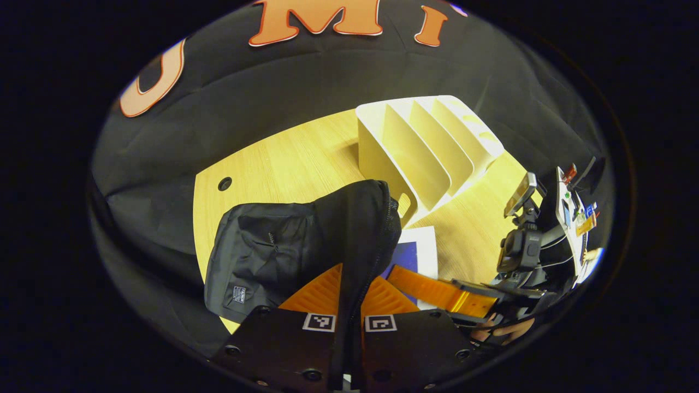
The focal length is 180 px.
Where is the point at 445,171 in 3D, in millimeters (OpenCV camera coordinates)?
(171, -55, 268)

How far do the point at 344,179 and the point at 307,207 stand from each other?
141mm

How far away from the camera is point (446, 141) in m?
0.318

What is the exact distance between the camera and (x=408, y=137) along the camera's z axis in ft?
1.044

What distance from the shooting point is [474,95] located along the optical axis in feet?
1.637

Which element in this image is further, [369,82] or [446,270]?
[369,82]

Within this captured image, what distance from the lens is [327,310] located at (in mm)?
78

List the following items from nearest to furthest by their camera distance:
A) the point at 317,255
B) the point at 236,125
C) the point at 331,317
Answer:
the point at 331,317 → the point at 317,255 → the point at 236,125

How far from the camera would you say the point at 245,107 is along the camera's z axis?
0.349m

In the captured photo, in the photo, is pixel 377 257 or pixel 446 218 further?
pixel 446 218

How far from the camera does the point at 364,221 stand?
130 millimetres

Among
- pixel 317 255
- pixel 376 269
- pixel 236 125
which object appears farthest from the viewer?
pixel 236 125

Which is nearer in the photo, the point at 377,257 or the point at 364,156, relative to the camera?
the point at 377,257

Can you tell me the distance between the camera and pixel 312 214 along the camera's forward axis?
0.308 m

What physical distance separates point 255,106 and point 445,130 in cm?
48.0

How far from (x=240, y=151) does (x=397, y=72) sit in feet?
1.988

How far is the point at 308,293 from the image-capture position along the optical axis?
93 mm

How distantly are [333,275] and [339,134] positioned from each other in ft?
1.529

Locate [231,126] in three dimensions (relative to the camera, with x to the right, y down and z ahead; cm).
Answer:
(-33.1, -23.6, 37.6)

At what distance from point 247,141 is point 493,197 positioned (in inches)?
30.96

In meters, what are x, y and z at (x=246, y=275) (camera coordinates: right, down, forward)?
(-0.176, 0.150, 0.240)

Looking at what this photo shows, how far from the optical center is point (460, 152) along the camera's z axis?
297 millimetres

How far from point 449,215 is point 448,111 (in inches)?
11.88
